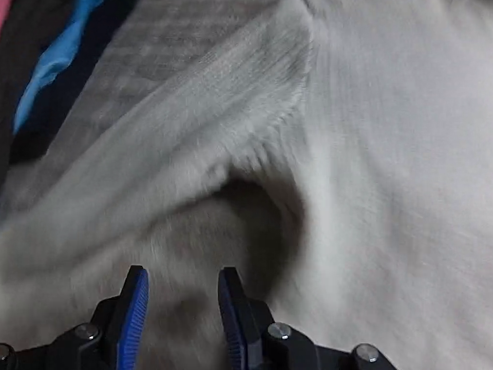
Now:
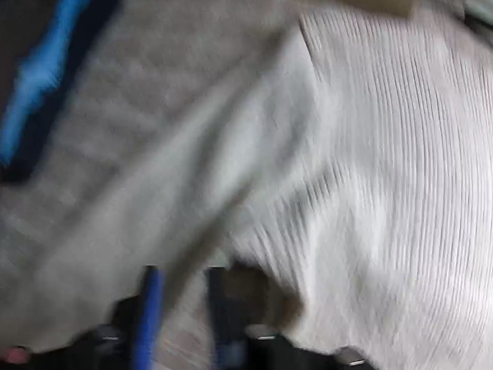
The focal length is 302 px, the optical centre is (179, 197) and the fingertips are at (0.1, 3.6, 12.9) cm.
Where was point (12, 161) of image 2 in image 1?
[26, 131]
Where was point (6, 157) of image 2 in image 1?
[20, 128]
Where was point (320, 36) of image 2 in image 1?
out of view
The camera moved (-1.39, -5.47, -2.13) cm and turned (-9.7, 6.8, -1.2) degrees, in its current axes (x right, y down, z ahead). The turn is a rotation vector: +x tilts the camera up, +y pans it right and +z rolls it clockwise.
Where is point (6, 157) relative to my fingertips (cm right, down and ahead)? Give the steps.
In image 1: (20, 128)
Lens distortion: noticeable, but triangulation still works here
Corrected for the turn = (20, 128) rotated by (9.7, -6.8, 1.2) degrees = (-38, 59)
Shift in y = 59 - 157 = -98 px
Pixels from centre = 59 - 197 = -138 px
Depth = (focal length * move down - pixels from centre * move ahead) / shift = (302 * (-5.47) - (-138) * (-2.13)) / (-98) = (-1651.94 - 293.94) / (-98) = -1945.88 / (-98) = 19.9 cm
Right of the camera ≈ -13.2 cm
Down from the camera ≈ -3.1 cm
Offset = (right, down, depth) - fingertips = (-13.2, -3.1, 19.9) - (0.1, 3.6, 12.9) = (-13.3, -6.7, 7.0) cm
Would the fingertips close on that exact spot? no
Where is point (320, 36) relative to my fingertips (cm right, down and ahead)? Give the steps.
In image 1: out of view, so can't triangulate
Depth ≈ 17.2 cm
Right of the camera ≈ 9.9 cm
Down from the camera ≈ -11.3 cm
Offset = (right, down, depth) - fingertips = (9.9, -11.3, 17.2) - (0.1, 3.6, 12.9) = (9.8, -14.9, 4.3) cm
Would the fingertips close on that exact spot? no
